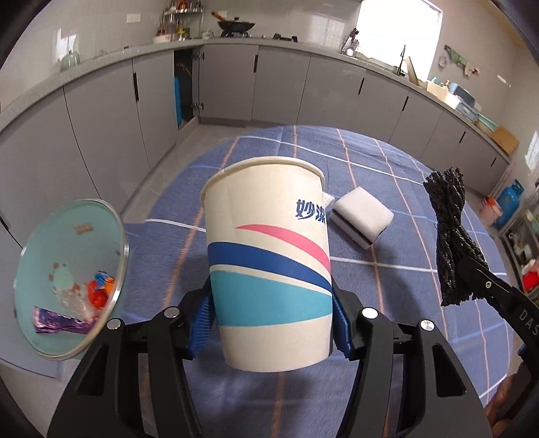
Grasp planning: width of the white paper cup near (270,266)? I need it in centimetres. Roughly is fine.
I'd estimate 5 centimetres.
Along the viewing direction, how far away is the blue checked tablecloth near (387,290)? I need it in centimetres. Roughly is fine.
Looks like 17 centimetres.
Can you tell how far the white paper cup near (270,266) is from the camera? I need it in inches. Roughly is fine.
Around 3 inches.
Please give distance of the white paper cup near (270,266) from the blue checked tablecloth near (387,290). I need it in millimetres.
Approximately 160 millimetres.
